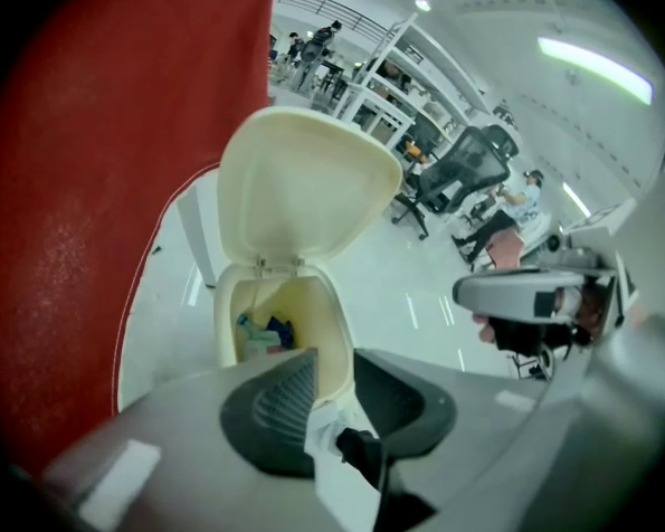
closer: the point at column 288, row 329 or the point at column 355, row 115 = the point at column 288, row 329
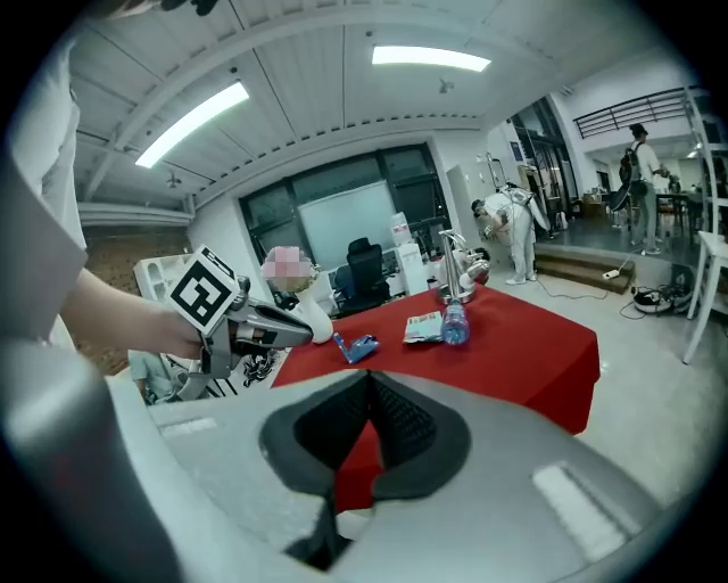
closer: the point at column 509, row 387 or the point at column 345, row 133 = the point at column 509, row 387
